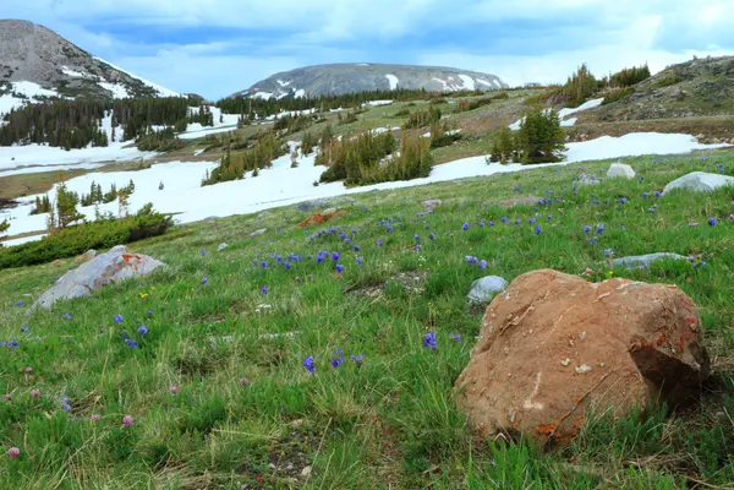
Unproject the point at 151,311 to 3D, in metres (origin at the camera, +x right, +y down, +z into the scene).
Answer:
(-2.25, 0.69, 4.89)

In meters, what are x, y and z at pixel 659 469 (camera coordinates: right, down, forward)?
(1.22, 0.94, 1.96)

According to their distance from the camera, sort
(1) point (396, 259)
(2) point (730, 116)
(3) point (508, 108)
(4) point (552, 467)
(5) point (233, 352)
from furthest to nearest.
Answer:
(3) point (508, 108) → (2) point (730, 116) → (1) point (396, 259) → (5) point (233, 352) → (4) point (552, 467)

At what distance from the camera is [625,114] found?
32250 mm

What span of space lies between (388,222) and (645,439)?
7701mm

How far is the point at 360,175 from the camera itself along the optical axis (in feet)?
111

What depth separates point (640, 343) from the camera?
2256 mm

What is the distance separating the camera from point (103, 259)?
8969 millimetres

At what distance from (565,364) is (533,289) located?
2.39ft

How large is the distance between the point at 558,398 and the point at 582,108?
40057 millimetres

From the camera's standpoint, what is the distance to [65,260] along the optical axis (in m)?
19.4

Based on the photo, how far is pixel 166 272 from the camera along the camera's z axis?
25.5 feet

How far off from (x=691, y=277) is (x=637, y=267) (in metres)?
0.43

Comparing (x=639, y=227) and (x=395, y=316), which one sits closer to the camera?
(x=395, y=316)

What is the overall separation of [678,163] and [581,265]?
1075cm

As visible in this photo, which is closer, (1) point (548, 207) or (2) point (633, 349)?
(2) point (633, 349)

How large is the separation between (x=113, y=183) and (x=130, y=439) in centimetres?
5568

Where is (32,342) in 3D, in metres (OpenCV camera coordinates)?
(-3.20, 0.93, 4.49)

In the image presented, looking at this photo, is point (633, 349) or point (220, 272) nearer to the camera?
point (633, 349)

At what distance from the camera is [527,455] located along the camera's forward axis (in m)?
1.99

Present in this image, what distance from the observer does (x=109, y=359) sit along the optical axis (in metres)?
3.85

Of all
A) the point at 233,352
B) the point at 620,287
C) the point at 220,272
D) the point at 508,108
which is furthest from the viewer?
the point at 508,108

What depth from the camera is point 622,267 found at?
14.4ft
